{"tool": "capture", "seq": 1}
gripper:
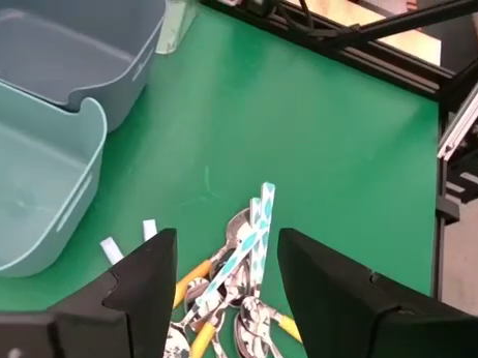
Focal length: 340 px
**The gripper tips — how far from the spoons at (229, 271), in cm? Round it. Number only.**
26

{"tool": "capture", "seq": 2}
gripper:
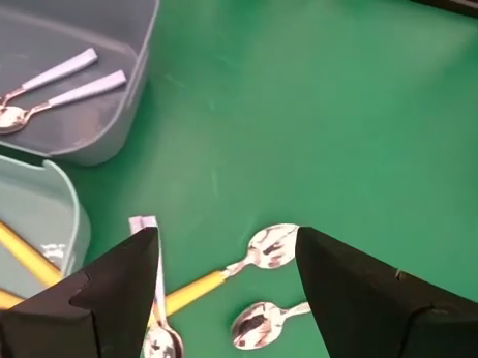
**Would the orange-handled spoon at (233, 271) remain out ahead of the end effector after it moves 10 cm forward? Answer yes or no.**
yes

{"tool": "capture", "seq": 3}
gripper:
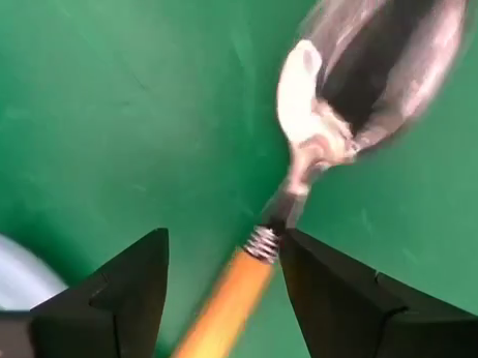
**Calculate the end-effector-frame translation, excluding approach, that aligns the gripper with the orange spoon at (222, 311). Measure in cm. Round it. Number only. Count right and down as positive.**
[+0, +2]

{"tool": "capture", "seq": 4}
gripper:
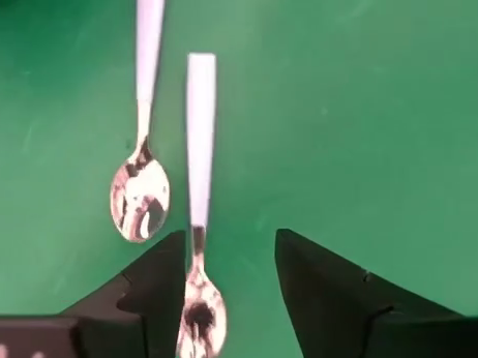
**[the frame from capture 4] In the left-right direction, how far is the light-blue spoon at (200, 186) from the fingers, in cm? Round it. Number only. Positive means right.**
-1

